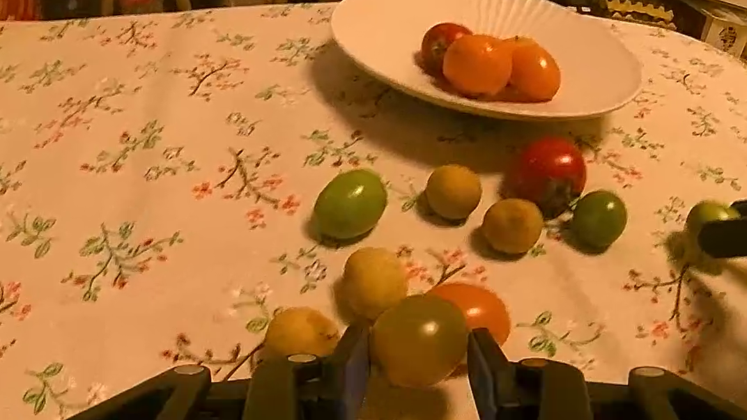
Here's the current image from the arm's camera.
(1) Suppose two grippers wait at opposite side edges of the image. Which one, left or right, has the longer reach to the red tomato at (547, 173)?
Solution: left
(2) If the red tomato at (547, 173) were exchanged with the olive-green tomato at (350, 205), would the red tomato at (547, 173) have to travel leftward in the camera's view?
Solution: yes
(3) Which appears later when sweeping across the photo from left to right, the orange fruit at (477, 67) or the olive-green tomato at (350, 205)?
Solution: the orange fruit
